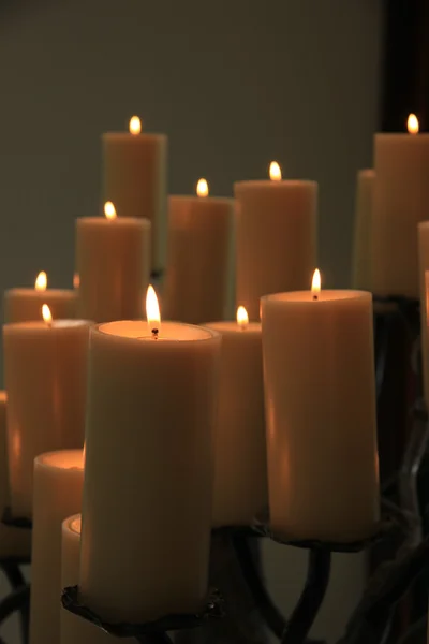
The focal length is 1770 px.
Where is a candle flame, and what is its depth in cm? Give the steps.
Position in the image: (152, 311)
Edge pixels: (149, 284), (156, 336)
Apparent size = sqrt((156 - 149)^2 + (336 - 284)^2) = 52 px
Actual size: about 3.1 cm
Distance = focal length * actual size / apparent size = 1770 * 3.1 / 52 = 105.5 cm
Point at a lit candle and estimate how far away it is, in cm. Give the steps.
Position in the image: (147, 468)
Edge pixels: (141, 619), (150, 291)
Apparent size = sqrt((150 - 141)^2 + (619 - 291)^2) = 328 px
Actual size: about 18.1 cm
Distance = focal length * actual size / apparent size = 1770 * 18.1 / 328 = 97.7 cm
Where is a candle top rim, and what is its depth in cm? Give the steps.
Position in the image: (147, 334)
Edge pixels: (91, 330), (219, 335)
Apparent size = sqrt((219 - 91)^2 + (335 - 330)^2) = 128 px
Actual size: about 7.3 cm
Distance = focal length * actual size / apparent size = 1770 * 7.3 / 128 = 100.9 cm
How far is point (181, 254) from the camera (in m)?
1.373
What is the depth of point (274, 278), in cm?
125.3
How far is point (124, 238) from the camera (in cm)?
132.4
